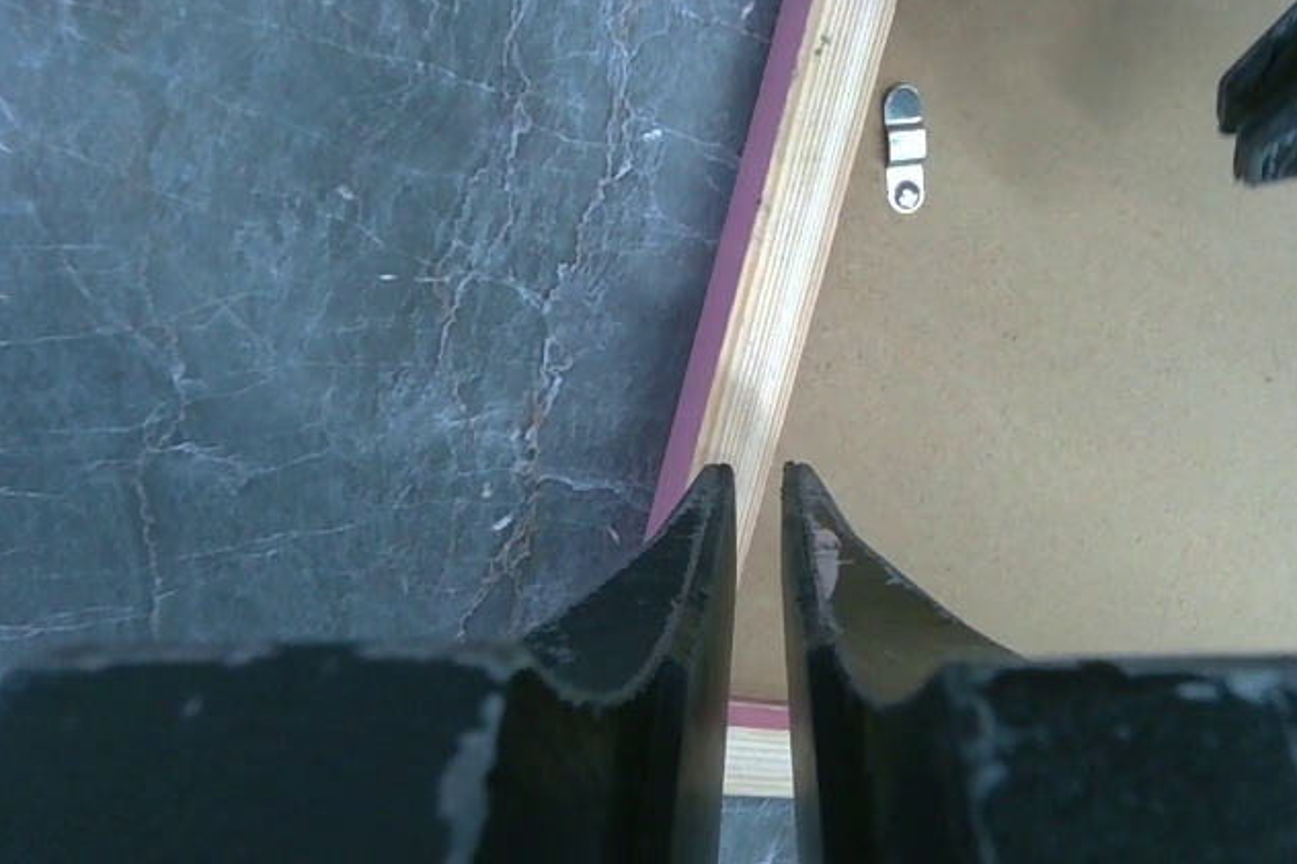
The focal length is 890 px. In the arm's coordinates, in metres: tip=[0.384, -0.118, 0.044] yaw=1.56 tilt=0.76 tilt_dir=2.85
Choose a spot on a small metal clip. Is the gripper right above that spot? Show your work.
Small metal clip: at (908, 136)
Going straight down, the gripper lands at: (714, 441)
Error right in the picture ≈ 0.035 m
Error up in the picture ≈ 0.060 m
Picture right, in the arm's axes = (cos(yaw), sin(yaw)) = (cos(1.56), sin(1.56)) = (0.011, 1.000)
Picture up, in the arm's axes = (-sin(yaw), cos(yaw)) = (-1.000, 0.011)
Move = error right × picture right + error up × picture up = 0.035 × (0.011, 1.000) + 0.060 × (-1.000, 0.011) = (-0.060, 0.036) m
Goal = tip + move = (0.384, -0.118) + (-0.060, 0.036) = (0.324, -0.082) m
Distance to move = √((-0.060)² + 0.036²) = 0.070 m
Lined up (within 0.02 m)? 0.070 ≥ 0.02, so no
